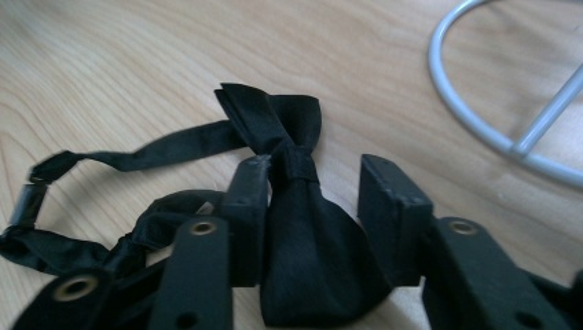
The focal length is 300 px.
[request] what is distance of point (296,226) to the camera
[reply] 7.6cm
[request] what is distance of point (393,194) to the camera
[reply] 7.2cm
[request] what is distance of point (106,118) to the camera
[reply] 15.5cm
[request] what is distance of point (145,154) to the camera
[reply] 13.2cm
[request] what is distance of point (227,98) to the camera
[reply] 11.3cm
[request] what is distance of point (46,233) to the camera
[reply] 11.2cm
[request] What depth does the camera see point (413,277) at?
[reply] 7.4cm
